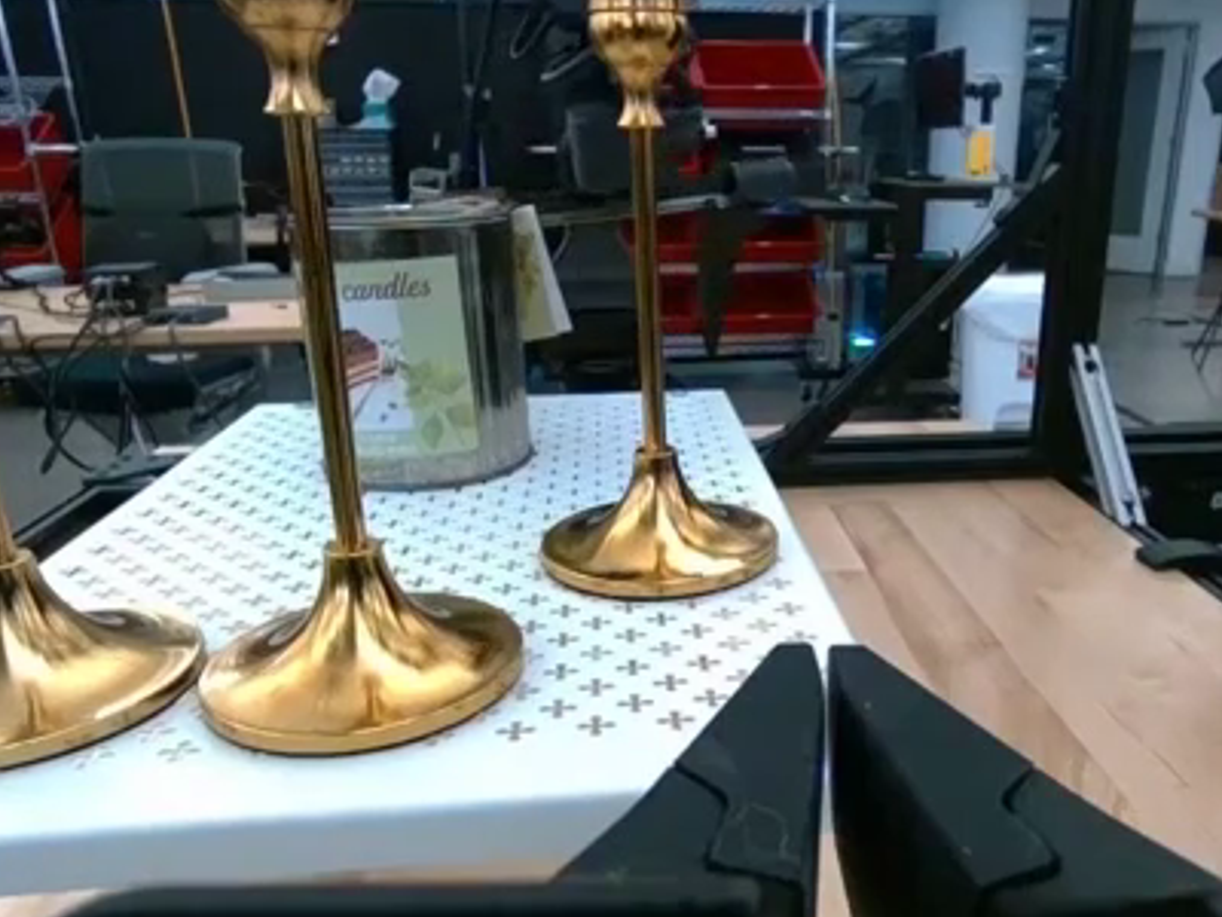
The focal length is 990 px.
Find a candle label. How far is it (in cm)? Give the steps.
Location: (410, 389)
Endpoints: (396, 260), (419, 457)
Apparent size = sqrt((419 - 396)^2 + (457 - 260)^2) = 198 px
Real size: about 6.3 cm
Distance from the camera = focal length * real size / apparent size = 990 * 6.3 / 198 = 31.5 cm
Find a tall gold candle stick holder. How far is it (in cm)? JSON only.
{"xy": [377, 667], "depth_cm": 19.6}
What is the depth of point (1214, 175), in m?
4.669
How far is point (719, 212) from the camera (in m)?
0.507
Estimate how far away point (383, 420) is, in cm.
31.7
